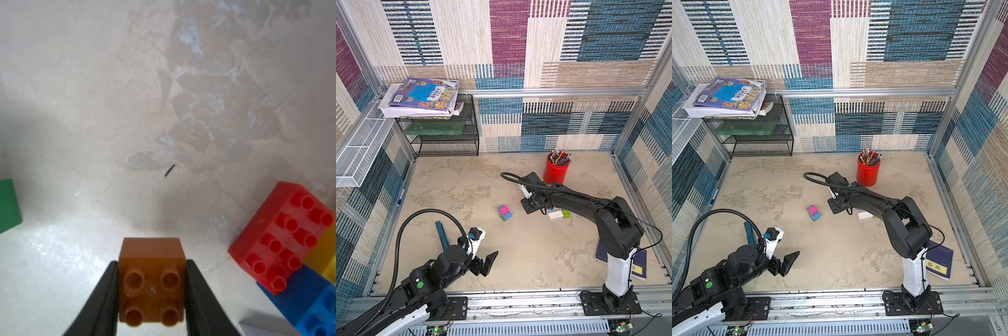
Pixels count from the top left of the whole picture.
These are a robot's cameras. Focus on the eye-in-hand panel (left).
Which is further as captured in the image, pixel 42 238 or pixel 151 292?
pixel 42 238

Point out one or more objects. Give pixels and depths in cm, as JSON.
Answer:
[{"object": "small orange brick", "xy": [151, 287], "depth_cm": 8.5}, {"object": "worktop", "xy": [90, 116], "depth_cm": 13.3}, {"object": "red brick", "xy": [279, 233], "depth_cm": 13.2}]

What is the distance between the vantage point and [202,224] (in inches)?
5.70

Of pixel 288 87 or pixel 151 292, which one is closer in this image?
pixel 151 292

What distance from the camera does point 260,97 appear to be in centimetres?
14.6

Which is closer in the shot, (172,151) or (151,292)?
(151,292)

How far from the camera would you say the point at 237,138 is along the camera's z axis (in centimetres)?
14.5

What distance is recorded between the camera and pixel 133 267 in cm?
8.3

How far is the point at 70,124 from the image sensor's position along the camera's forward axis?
13.1cm

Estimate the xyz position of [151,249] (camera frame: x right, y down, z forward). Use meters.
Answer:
(-0.008, 0.038, 0.093)

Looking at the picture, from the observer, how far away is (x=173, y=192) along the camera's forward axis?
0.464ft

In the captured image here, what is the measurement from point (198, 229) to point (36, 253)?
0.122 meters

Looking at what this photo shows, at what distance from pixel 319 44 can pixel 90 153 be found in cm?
18.5

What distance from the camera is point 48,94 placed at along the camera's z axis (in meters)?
0.129

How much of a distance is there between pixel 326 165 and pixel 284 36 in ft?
0.311

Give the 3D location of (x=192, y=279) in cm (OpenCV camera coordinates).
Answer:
(1.0, 4.4, 8.1)

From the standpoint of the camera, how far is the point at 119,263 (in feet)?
0.277

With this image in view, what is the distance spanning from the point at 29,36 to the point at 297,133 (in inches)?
8.15
